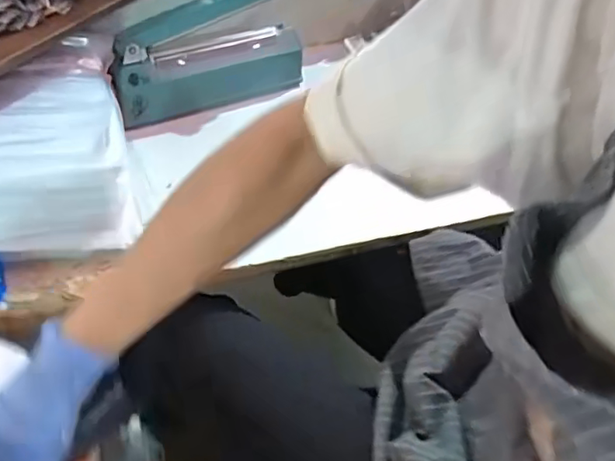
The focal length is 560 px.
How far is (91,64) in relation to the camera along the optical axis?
2.307ft

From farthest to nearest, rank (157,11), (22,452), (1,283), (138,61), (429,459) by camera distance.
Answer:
1. (157,11)
2. (138,61)
3. (1,283)
4. (429,459)
5. (22,452)

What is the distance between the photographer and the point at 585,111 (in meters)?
0.263

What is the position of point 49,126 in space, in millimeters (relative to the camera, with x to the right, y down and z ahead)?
(-277, -112, 554)

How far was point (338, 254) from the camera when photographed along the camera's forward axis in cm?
61.9

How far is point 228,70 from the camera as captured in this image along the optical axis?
2.574 feet

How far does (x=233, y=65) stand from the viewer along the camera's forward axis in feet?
2.569

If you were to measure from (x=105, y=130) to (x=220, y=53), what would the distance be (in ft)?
0.911

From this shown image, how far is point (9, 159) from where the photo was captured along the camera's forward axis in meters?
0.509

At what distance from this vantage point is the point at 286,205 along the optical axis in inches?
14.24

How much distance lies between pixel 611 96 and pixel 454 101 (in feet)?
0.202

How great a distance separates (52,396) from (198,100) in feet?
1.764

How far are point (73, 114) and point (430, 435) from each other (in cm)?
46.7

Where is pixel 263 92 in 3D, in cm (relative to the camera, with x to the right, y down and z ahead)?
(-7.0, -21.2, 84.3)

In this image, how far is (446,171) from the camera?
0.297 m

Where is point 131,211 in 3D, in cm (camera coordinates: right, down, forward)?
(-18.4, -2.0, 55.5)

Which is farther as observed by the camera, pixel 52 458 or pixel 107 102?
pixel 107 102

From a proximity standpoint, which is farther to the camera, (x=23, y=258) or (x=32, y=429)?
(x=23, y=258)

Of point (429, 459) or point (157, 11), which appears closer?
point (429, 459)

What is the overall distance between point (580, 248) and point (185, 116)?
628 mm

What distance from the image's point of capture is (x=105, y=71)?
0.706 meters

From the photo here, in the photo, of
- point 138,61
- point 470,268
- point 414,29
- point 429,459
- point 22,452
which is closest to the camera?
point 414,29

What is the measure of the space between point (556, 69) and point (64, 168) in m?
0.444
